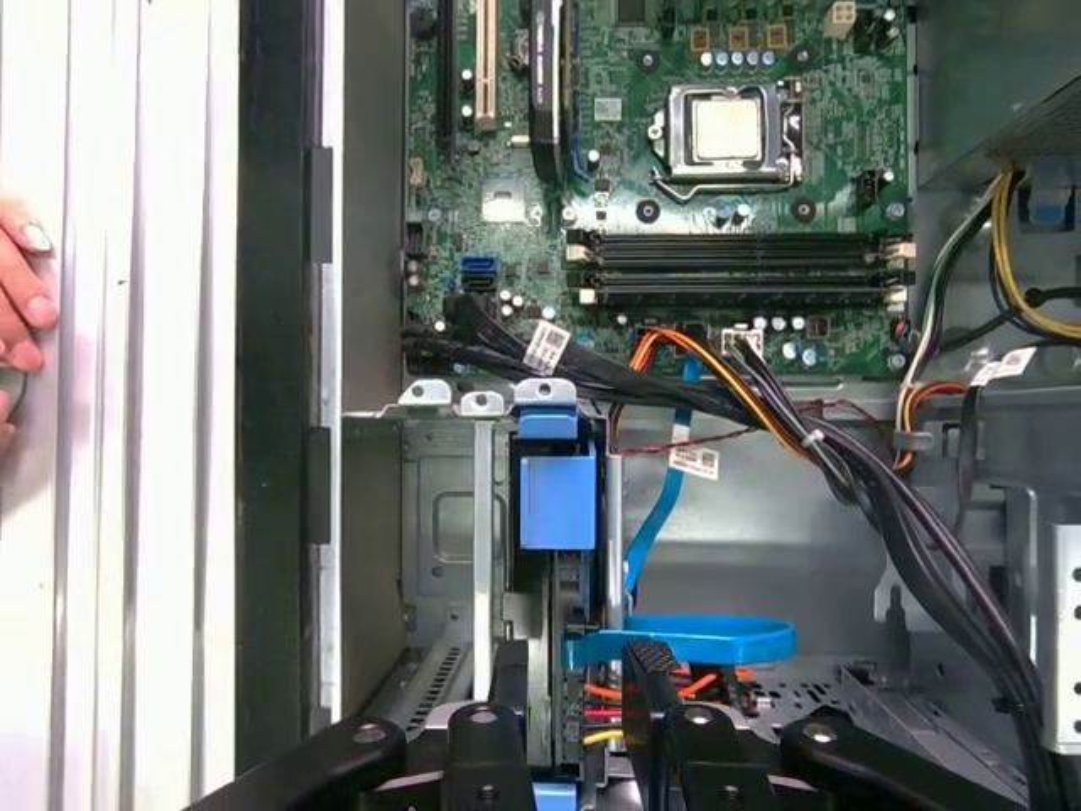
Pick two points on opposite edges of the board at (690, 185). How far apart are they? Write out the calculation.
True size ≈ 24.6 cm
Edges: (408, 179), (908, 190)
Size in pixels = √((908 - 408)² + (190 - 179)²) = 500 px
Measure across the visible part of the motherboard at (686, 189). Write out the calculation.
True size ≈ 24.7 cm
Edges: (407, 189), (907, 189)
Size in pixels = 907 - 407 = 500 px
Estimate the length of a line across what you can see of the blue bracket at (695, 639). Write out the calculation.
True size ≈ 6.6 cm
Edges: (564, 642), (794, 638)
Size in pixels = √((794 - 564)² + (642 - 638)²) = 230 px
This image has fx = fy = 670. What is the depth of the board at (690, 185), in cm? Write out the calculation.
Distance = focal length · true size / size in pixels = 670 · 24.6 / 500 = 33.0 cm
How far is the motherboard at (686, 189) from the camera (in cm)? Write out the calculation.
Distance = focal length · true size / size in pixels = 670 · 24.7 / 500 = 33.1 cm
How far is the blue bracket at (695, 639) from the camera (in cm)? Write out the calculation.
Distance = focal length · true size / size in pixels = 670 · 6.6 / 230 = 19.2 cm
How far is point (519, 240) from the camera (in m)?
0.335
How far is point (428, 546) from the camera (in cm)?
34.9
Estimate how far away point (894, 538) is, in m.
0.233
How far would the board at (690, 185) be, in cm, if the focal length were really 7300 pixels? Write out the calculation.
Distance = focal length · true size / size in pixels = 7300 · 24.6 / 500 = 359.2 cm
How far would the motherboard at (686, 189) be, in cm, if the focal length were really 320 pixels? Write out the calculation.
Distance = focal length · true size / size in pixels = 320 · 24.7 / 500 = 15.8 cm
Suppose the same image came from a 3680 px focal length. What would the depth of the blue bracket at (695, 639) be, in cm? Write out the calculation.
Distance = focal length · true size / size in pixels = 3680 · 6.6 / 230 = 105.6 cm
